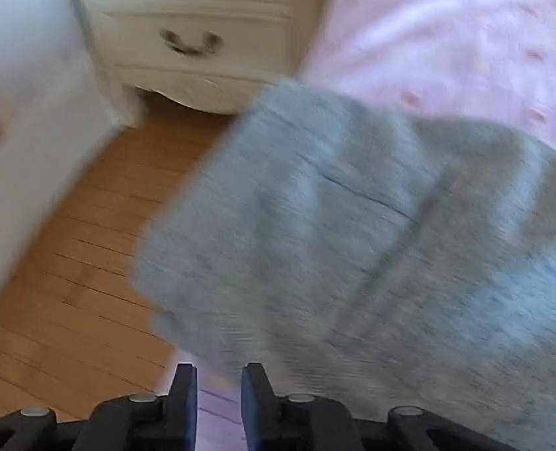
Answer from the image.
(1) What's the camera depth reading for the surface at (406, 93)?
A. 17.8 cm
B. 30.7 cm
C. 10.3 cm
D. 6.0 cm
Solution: B
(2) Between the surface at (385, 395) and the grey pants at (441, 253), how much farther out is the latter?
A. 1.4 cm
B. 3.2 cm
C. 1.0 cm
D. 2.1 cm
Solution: B
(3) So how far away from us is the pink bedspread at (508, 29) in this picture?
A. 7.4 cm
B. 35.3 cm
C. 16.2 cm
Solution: B
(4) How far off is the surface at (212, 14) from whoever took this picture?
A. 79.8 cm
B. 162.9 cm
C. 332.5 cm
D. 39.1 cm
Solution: A
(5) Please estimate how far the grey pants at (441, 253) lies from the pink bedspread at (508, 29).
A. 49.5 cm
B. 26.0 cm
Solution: B
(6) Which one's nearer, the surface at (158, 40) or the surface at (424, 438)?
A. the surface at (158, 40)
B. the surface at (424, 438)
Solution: B
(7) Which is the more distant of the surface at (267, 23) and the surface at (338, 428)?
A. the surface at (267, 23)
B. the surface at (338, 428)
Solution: A
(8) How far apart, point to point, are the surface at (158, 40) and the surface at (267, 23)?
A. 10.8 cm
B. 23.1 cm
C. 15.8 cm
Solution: B
